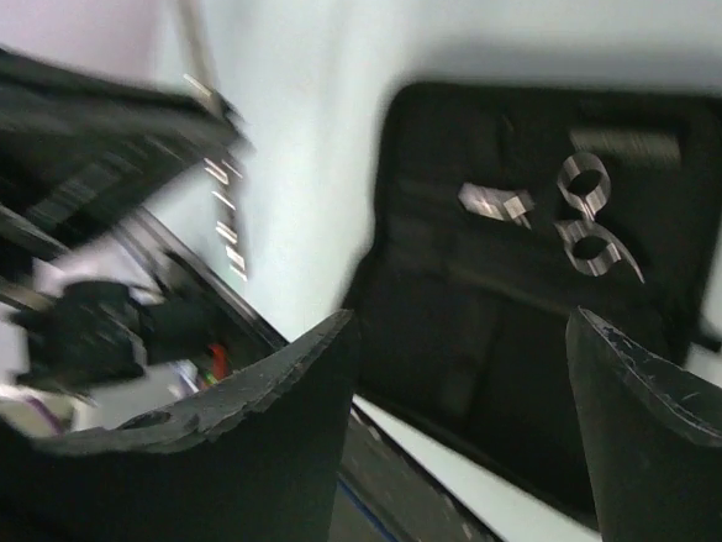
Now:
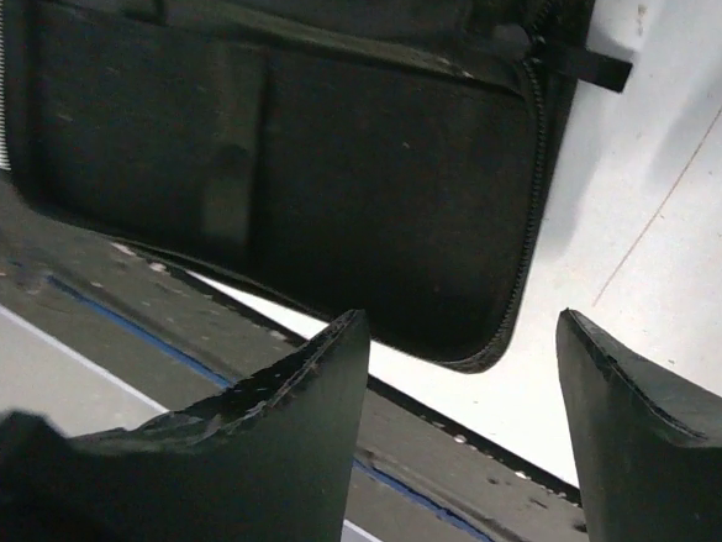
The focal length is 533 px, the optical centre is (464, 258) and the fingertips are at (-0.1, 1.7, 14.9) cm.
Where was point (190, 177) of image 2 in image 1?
[438, 371]
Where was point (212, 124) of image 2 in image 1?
[460, 342]
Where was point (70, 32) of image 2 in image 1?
[388, 280]
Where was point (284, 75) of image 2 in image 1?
[510, 319]
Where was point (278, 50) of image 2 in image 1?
[509, 304]
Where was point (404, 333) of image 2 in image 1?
[561, 497]
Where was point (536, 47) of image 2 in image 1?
[666, 322]
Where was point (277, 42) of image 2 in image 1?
[509, 300]
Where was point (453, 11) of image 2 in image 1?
[620, 303]
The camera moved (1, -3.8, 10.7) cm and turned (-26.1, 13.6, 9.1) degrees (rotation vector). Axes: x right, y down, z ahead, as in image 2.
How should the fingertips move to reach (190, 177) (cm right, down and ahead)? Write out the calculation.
In image 1: (438, 371)
Lens distortion: small
Without the rotation = (438, 371) rotated by (26.1, -13.6, -9.1) degrees = (304, 137)
Shift in x = 304 - 190 = 114 px
Pixels from centre = 304 - 464 = -160 px
Depth = (focal length * move right - pixels from centre * move ahead) / shift = (533 * 1 - (-160) * 10.7) / 114 = (533 - (-1712)) / 114 = 2245 / 114 = 19.7 cm
Right of the camera = (x - centre x) * depth / focal length = (190 - 464) * 19.7 / 533 = -10.1 cm
Down from the camera = (y - centre y) * depth / focal length = (177 - 258) * 19.7 / 533 = -3.0 cm
From the fingertips = (right, down, depth) - fingertips = (-10.1, -3.0, 19.7) - (-0.1, 1.7, 14.9) = (-10.0, -4.7, 4.8) cm
Between the fingers? no
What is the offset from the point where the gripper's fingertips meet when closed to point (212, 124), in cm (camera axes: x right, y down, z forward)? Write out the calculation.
In image 1: (460, 342)
Lens distortion: small
Without the rotation = (460, 342) rotated by (26.1, -13.6, -9.1) degrees = (321, 103)
Shift in x = 321 - 212 = 109 px
Pixels from centre = 321 - 464 = -143 px
Depth = (focal length * move right - pixels from centre * move ahead) / shift = (533 * 1 - (-143) * 10.7) / 109 = (533 - (-1530.1)) / 109 = 2063.1 / 109 = 18.9 cm
Right of the camera = (x - centre x) * depth / focal length = (212 - 464) * 18.9 / 533 = -8.9 cm
Down from the camera = (y - centre y) * depth / focal length = (124 - 258) * 18.9 / 533 = -4.8 cm
From the fingertips = (right, down, depth) - fingertips = (-8.9, -4.8, 18.9) - (-0.1, 1.7, 14.9) = (-8.8, -6.5, 4.0) cm
Between the fingers? no
